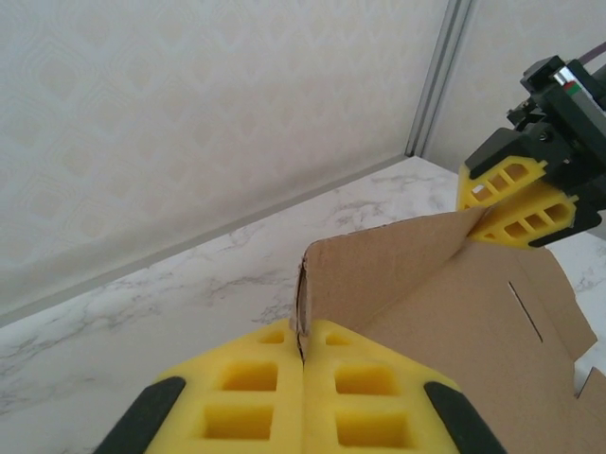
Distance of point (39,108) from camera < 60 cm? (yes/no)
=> yes
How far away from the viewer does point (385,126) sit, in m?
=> ~0.684 m
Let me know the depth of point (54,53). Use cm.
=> ~27.3 cm
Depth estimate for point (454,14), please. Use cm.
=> ~63.6 cm
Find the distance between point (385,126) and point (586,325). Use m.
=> ~0.441 m
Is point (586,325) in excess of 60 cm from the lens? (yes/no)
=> no
